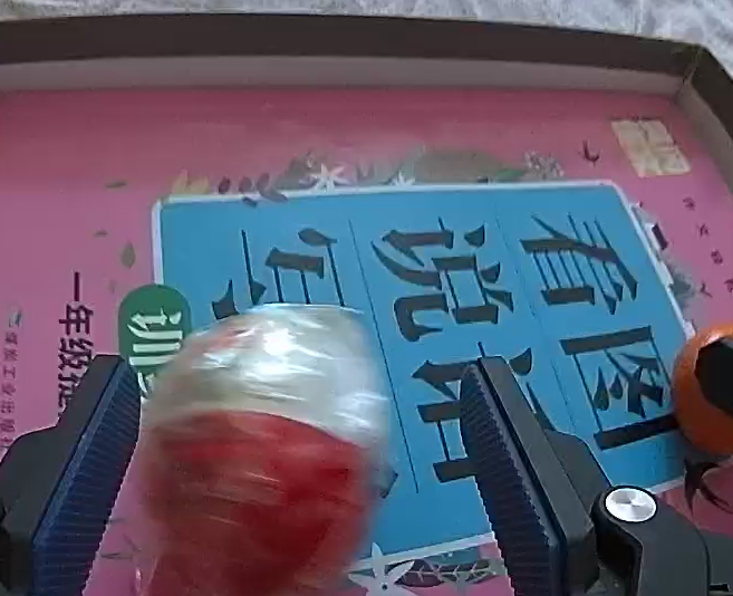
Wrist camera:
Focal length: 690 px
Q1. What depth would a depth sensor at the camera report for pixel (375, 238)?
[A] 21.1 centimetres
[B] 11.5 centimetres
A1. A

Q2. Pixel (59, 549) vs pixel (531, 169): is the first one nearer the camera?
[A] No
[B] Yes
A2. B

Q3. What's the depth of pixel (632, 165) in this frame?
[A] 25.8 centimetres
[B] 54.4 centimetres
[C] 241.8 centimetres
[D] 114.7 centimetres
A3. A

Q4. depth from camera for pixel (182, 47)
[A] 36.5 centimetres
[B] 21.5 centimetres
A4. B

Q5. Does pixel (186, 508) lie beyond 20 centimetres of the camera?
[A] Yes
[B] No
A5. B

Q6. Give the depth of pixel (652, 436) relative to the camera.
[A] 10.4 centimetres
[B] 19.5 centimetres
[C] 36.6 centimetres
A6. B

